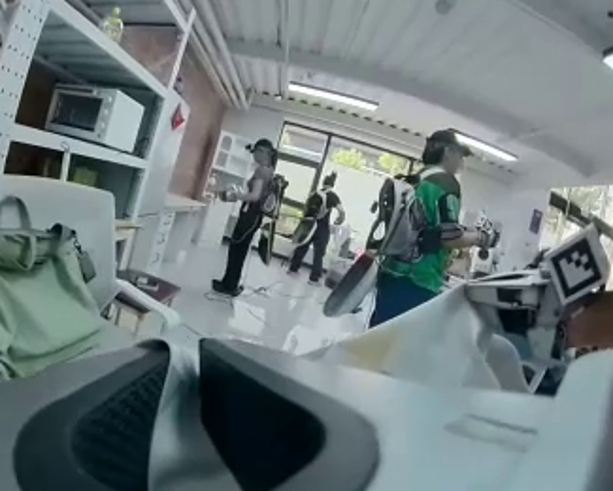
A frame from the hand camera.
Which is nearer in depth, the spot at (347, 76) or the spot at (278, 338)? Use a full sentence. Between the spot at (347, 76) and the spot at (278, 338), the one that comes first in depth is the spot at (278, 338).
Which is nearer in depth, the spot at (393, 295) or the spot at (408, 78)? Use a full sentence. Between the spot at (393, 295) and the spot at (408, 78), the one that comes first in depth is the spot at (393, 295).
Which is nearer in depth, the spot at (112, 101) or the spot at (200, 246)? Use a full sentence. Between the spot at (112, 101) and the spot at (200, 246), the one that comes first in depth is the spot at (112, 101).
